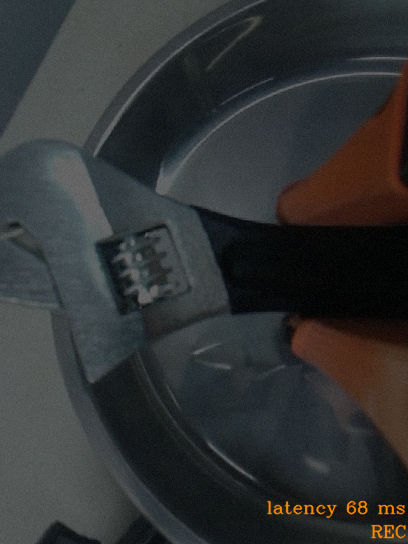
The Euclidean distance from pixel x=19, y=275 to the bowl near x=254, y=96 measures 7 inches.
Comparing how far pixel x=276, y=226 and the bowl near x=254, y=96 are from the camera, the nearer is pixel x=276, y=226.
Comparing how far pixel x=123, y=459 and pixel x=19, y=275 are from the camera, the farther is pixel x=123, y=459.
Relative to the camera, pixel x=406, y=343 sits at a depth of 3 inches.
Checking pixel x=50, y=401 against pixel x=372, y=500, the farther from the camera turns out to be pixel x=50, y=401.
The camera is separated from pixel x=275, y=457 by 8 inches.
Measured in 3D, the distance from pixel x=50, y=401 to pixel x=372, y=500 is 5 inches.
